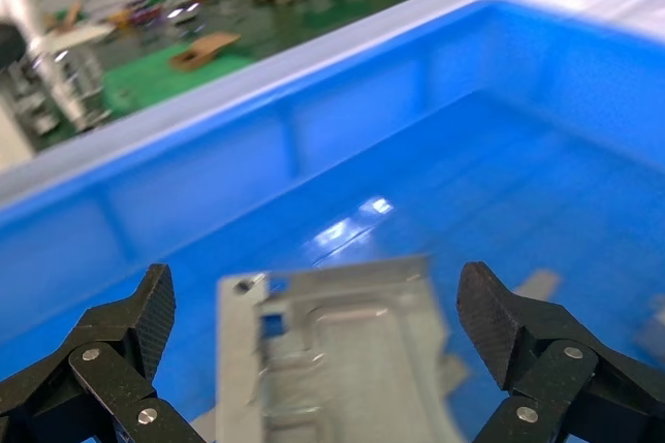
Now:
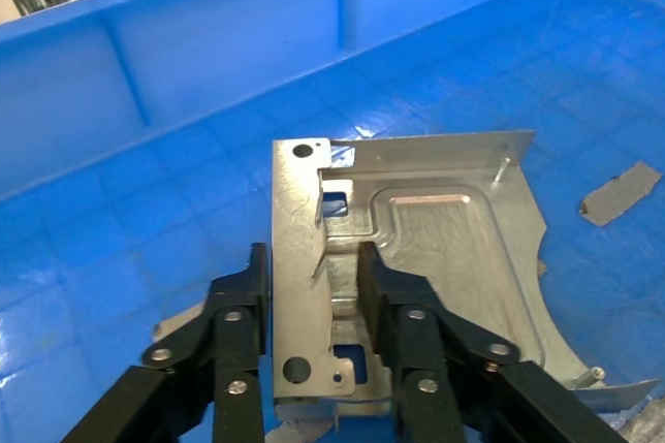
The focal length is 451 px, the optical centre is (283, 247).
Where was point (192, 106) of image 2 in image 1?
[171, 239]
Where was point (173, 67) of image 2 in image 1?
[154, 212]
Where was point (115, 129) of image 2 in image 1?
[105, 266]
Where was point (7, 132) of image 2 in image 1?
[14, 282]
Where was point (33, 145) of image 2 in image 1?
[36, 289]
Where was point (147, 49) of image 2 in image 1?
[131, 203]
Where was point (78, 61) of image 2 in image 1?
[75, 221]
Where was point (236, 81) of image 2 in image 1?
[208, 214]
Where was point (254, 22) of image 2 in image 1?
[220, 170]
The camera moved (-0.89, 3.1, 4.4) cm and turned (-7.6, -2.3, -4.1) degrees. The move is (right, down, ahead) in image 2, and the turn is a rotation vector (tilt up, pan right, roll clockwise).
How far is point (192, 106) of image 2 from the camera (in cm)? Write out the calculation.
Match in image 1: (171, 239)
Lens distortion: small
With the camera's turn undone = (171, 239) rotated by (7.6, 2.3, 4.1) degrees = (192, 172)
Disparity in y = 172 − 106 = 66 px
Pixels from centre = 172 − 247 = -75 px
Depth = (focal length × move down − pixels from centre × move ahead) ÷ disparity = (451 × 3.1 − (-75) × 4.4) ÷ 66 = (1398.1 − (-330)) ÷ 66 = 1728.1 ÷ 66 = 26.2 cm
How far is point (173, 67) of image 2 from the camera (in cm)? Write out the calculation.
Match in image 1: (154, 212)
Lens distortion: small
With the camera's turn undone = (154, 212) rotated by (7.6, 2.3, 4.1) degrees = (176, 143)
Disparity in y = 143 − 67 = 76 px
Pixels from centre = 143 − 247 = -104 px
Depth = (focal length × move down − pixels from centre × move ahead) ÷ disparity = (451 × 3.1 − (-104) × 4.4) ÷ 76 = (1398.1 − (-457.6)) ÷ 76 = 1855.7 ÷ 76 = 24.4 cm
